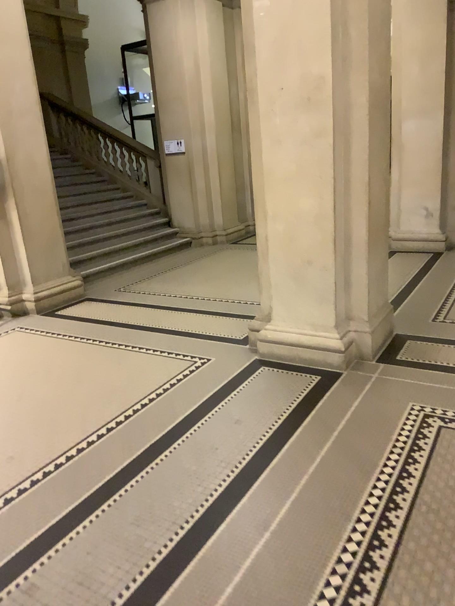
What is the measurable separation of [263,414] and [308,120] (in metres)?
1.94

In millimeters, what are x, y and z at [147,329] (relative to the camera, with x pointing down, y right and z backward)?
(313, -761, -4805)

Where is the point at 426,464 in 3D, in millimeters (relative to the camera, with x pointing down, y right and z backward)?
(839, 1000, -2512)

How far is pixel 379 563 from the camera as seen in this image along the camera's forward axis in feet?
6.39

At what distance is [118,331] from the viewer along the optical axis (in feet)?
15.7

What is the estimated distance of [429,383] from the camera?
3.32m

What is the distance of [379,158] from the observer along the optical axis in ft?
12.1

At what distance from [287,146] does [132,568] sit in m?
2.68

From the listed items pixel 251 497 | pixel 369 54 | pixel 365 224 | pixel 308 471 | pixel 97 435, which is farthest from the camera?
pixel 365 224

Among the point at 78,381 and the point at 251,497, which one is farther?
the point at 78,381

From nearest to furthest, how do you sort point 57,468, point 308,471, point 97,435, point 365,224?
point 308,471
point 57,468
point 97,435
point 365,224

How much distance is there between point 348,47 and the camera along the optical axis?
10.6 ft

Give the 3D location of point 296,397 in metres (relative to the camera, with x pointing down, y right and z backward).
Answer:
(0.66, 0.46, -3.28)

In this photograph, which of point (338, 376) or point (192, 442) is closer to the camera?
point (192, 442)

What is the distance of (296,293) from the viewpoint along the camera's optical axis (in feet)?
12.3

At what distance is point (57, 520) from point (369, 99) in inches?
122

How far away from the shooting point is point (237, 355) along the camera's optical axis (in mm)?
4105

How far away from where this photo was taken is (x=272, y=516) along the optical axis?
7.36ft

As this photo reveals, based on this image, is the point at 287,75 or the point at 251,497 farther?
the point at 287,75

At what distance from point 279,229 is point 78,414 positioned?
1.89m

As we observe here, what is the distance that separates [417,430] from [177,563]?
1512 millimetres

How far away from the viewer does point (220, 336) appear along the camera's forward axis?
4.53m

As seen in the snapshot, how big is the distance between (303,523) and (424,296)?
328 centimetres
